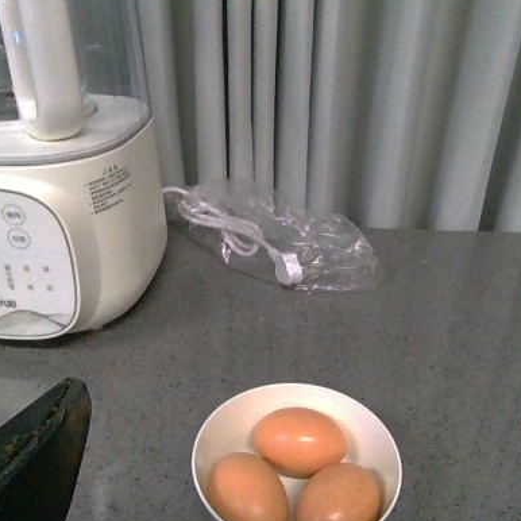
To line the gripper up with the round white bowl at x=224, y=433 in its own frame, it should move 1.1 inches left and 7.2 inches down.
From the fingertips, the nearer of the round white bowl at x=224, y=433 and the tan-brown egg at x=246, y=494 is the tan-brown egg.
